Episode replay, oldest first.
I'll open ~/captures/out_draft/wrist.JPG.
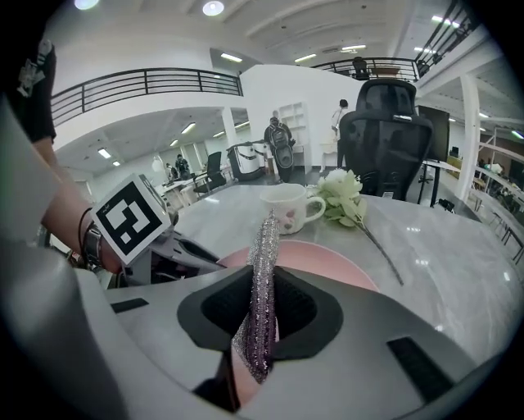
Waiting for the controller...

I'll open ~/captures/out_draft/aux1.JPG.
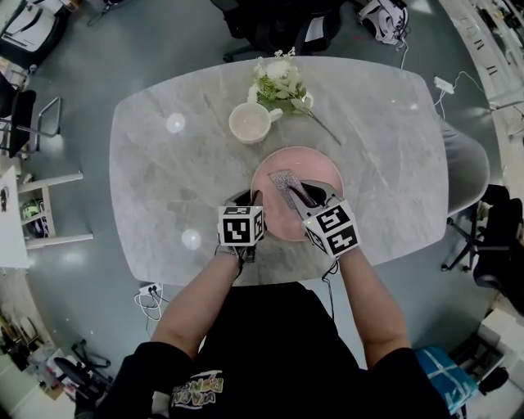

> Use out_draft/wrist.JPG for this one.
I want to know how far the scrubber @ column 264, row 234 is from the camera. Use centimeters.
11.6 centimeters.
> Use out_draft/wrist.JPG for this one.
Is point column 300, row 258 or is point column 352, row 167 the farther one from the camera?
Point column 352, row 167.
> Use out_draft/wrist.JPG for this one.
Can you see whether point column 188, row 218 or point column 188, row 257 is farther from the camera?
Point column 188, row 218.
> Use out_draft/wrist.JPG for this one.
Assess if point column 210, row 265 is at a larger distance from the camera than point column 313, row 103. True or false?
False.
